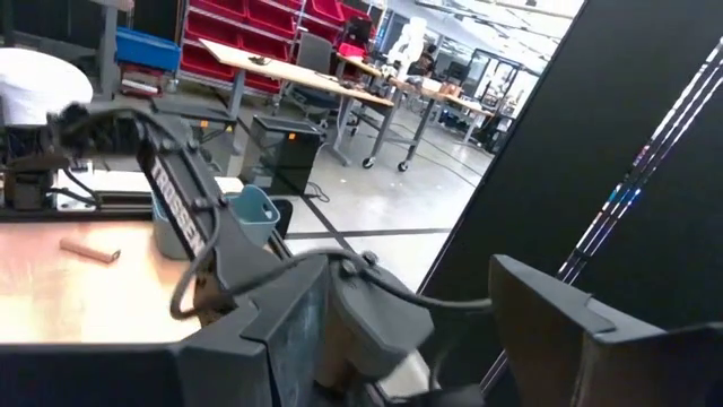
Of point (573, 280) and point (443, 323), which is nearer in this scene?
point (573, 280)

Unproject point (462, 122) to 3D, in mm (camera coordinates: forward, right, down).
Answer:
(5603, 1524, -1270)

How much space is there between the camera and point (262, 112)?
154.82 inches

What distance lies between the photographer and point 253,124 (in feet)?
8.529

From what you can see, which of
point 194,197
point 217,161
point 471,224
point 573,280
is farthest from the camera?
point 217,161

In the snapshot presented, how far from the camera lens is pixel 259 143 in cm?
258.6

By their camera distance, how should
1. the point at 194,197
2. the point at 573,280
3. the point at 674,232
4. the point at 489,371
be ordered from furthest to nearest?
1. the point at 489,371
2. the point at 573,280
3. the point at 674,232
4. the point at 194,197

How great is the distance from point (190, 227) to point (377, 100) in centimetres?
343.3

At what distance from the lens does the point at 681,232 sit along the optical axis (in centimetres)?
98.6

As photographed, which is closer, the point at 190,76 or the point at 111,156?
the point at 111,156

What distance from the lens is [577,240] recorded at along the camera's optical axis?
1.199 meters

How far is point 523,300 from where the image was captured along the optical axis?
82 mm

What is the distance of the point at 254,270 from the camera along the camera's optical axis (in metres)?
0.282

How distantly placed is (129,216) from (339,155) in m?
3.314

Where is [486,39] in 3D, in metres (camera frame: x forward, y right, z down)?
(5.160, 1.747, -2.364)

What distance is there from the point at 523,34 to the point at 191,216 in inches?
222.81

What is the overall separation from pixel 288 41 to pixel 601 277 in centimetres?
425.6

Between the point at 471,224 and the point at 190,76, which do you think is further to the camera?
the point at 190,76

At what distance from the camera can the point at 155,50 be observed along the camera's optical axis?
131.22 inches

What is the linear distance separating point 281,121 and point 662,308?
235.5cm

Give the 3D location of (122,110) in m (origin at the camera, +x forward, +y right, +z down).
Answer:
(0.300, -0.200, -0.079)

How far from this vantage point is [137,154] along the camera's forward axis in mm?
305

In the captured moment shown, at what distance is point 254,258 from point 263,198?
45.3 centimetres
